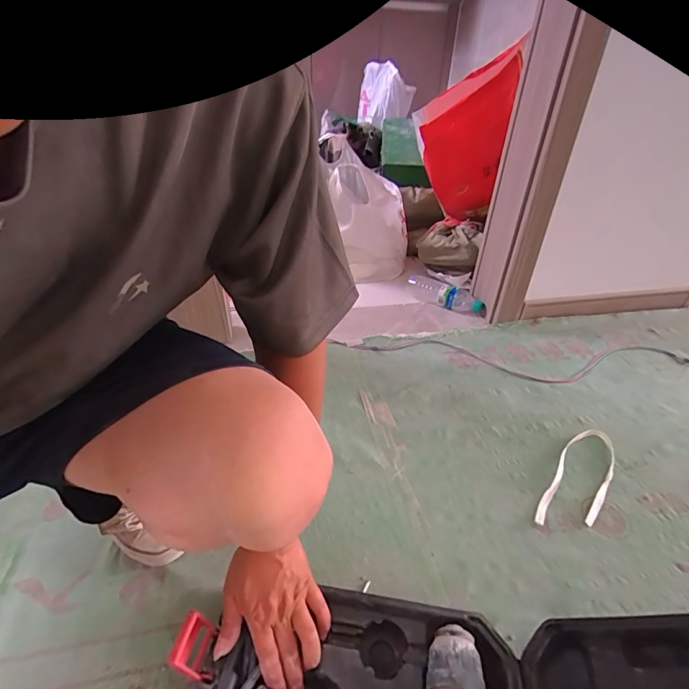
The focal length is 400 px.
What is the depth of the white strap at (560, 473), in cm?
68.5
